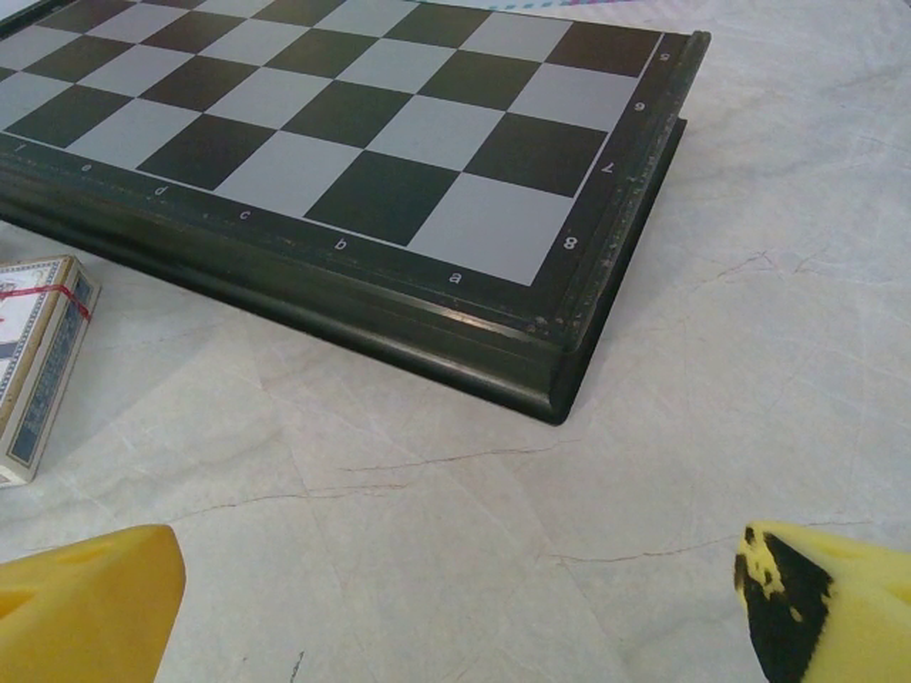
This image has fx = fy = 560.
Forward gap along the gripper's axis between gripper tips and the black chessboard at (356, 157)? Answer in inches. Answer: Approximately 5.7 inches.
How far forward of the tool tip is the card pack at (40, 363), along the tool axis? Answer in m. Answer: Approximately 0.100 meters.
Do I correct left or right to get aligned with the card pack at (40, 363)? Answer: Left.
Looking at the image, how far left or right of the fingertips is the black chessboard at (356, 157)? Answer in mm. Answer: Left 36 millimeters.
